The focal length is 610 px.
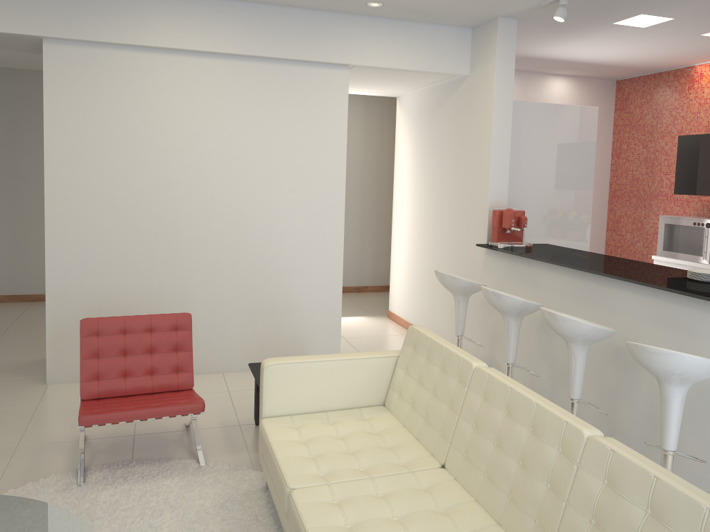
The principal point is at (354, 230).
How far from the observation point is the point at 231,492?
3.40 m

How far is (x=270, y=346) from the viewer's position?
18.2 feet

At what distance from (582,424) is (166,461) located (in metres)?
2.58

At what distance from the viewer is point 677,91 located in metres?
7.35

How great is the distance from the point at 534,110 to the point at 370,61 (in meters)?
1.60

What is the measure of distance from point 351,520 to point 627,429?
224 centimetres

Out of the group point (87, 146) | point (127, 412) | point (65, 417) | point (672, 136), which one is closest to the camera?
point (127, 412)

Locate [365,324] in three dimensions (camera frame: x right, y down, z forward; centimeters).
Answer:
(13, 114, 740)

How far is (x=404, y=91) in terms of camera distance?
7.05 m

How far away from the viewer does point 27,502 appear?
250cm

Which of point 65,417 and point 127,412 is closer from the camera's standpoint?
point 127,412

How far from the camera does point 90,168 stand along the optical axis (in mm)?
4948

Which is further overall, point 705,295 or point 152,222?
point 152,222

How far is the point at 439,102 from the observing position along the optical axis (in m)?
6.41

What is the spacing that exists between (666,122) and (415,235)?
3.44 meters

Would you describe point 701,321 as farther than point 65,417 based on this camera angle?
No

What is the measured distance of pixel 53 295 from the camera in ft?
16.2

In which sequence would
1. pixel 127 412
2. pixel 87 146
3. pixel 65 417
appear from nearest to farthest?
pixel 127 412 < pixel 65 417 < pixel 87 146

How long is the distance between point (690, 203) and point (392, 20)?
4.23 metres

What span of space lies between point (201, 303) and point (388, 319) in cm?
298

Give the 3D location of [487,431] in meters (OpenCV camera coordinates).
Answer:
(0.56, 0.86, 2.61)

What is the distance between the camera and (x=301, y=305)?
18.4 ft

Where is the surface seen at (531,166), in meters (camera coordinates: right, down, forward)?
(1.65, -0.59, 5.75)
